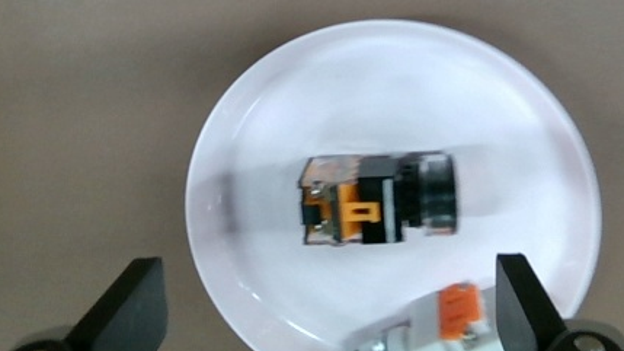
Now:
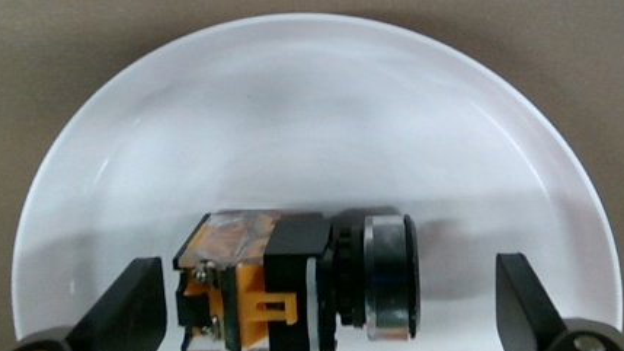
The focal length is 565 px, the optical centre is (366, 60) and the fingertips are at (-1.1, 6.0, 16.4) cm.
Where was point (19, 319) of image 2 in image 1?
[190, 228]
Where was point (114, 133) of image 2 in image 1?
[245, 105]
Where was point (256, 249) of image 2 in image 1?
[351, 175]
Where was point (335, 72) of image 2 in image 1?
[397, 58]
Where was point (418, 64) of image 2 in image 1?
[455, 51]
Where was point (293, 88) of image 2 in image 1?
[368, 70]
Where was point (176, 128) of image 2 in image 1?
[288, 100]
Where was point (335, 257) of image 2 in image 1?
[403, 179]
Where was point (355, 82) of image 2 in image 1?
[411, 65]
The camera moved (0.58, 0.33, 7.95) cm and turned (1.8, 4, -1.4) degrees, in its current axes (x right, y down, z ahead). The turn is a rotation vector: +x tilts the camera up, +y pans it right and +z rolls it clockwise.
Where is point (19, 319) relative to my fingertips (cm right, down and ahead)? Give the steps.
Same point in image 1: (190, 228)
Lens distortion: small
With the camera's turn undone = (190, 228) rotated by (-1.8, -4, 1.4) degrees = (139, 247)
Shift in x = 139 − 19 = 120 px
Pixels from centre = 139 − 366 = -227 px
Depth = (focal length × move right − pixels from centre × move ahead) ÷ shift = (565 × 0.58 − (-227) × 7.95) ÷ 120 = (327.7 − (-1804.65)) ÷ 120 = 2132.35 ÷ 120 = 17.8 cm
Right of the camera ≈ -11.1 cm
Down from the camera ≈ 8.3 cm
Offset = (right, down, depth) − fingertips = (-11.1, 8.3, 17.8) − (-1.1, 6.0, 16.4) = (-10.0, 2.3, 1.4) cm
Is that point where the fingertips would close? no
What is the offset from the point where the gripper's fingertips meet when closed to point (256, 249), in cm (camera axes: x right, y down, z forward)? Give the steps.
Same point in image 1: (351, 175)
Lens distortion: small
With the camera's turn undone = (351, 175) rotated by (-1.8, -4, 1.4) degrees = (308, 193)
Shift in y = 193 − 249 = -56 px
Pixels from centre = 193 − 60 = 133 px
Depth = (focal length × move down − pixels from centre × move ahead) ÷ shift = (565 × 0.33 − 133 × 7.95) ÷ (-56) = (186.45 − 1057.35) ÷ (-56) = -870.9 ÷ (-56) = 15.6 cm
Right of the camera = (x − centre x) × depth ÷ focal length = (256 − 366) × 15.6 ÷ 565 = -3.0 cm
Down from the camera = (y − centre y) × depth ÷ focal length = (249 − 60) × 15.6 ÷ 565 = 5.2 cm
Offset = (right, down, depth) − fingertips = (-3.0, 5.2, 15.6) − (-1.1, 6.0, 16.4) = (-1.9, -0.8, -0.8) cm
Is that point where the fingertips would close? yes
